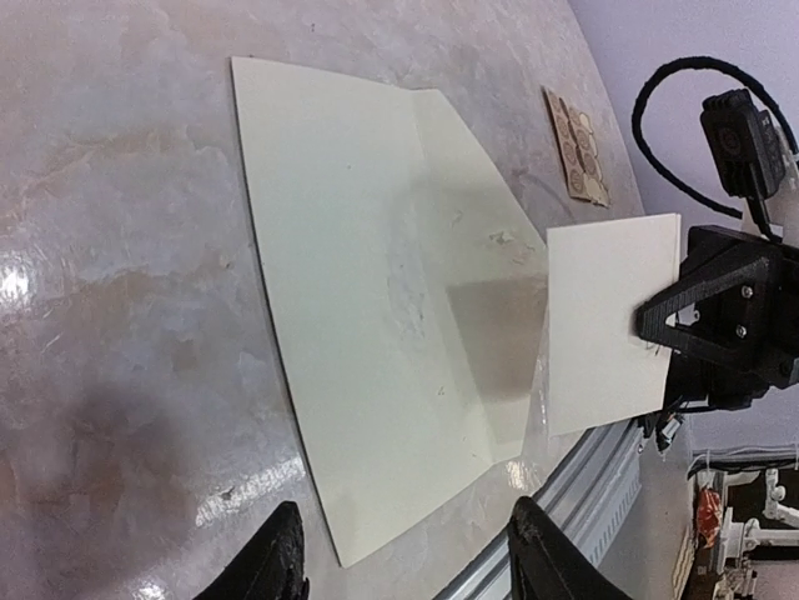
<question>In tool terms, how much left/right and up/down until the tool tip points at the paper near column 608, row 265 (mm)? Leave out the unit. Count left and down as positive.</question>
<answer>[-90, -22]</answer>
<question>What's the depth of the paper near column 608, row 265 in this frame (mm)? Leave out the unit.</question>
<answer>179</answer>
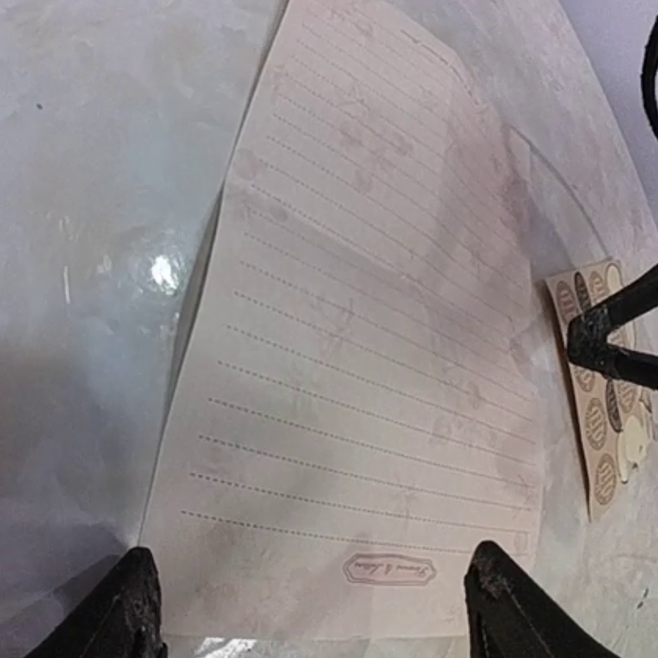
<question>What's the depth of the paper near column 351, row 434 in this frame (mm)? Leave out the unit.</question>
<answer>138</answer>
